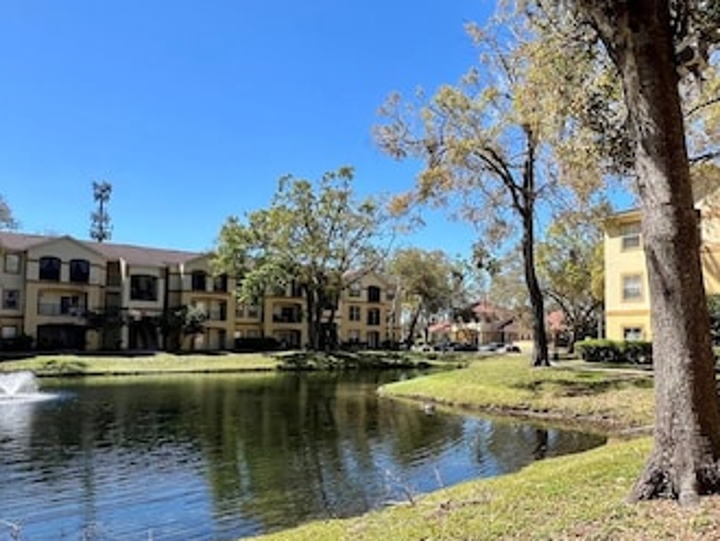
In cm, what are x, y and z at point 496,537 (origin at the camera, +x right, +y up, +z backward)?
(118, -229, -525)

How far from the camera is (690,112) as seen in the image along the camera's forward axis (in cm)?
1067

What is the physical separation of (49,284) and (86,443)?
3785cm

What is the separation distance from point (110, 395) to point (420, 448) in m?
16.1

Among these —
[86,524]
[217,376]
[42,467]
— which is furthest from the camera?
[217,376]

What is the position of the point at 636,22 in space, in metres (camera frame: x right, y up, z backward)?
(2.62, 2.33, -5.87)

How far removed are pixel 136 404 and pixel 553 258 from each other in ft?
100

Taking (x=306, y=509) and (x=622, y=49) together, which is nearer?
(x=622, y=49)

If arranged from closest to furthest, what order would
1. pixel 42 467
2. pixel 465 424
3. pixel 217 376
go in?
pixel 42 467
pixel 465 424
pixel 217 376

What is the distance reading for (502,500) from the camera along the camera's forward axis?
690 centimetres

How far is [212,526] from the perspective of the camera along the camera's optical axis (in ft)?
29.3

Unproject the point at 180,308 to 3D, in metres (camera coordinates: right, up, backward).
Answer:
(-13.51, -3.14, -52.83)

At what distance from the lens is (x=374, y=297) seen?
65471mm

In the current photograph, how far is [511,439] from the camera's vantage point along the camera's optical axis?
15270 millimetres

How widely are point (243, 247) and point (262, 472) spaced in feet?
113

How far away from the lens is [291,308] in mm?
59060

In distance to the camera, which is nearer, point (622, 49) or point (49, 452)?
point (622, 49)

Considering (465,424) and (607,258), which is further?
(607,258)

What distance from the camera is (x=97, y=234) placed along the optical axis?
283 ft

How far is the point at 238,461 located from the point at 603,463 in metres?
7.65

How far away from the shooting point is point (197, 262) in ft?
179

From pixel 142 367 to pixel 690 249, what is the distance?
1428 inches

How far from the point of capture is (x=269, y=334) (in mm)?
58106
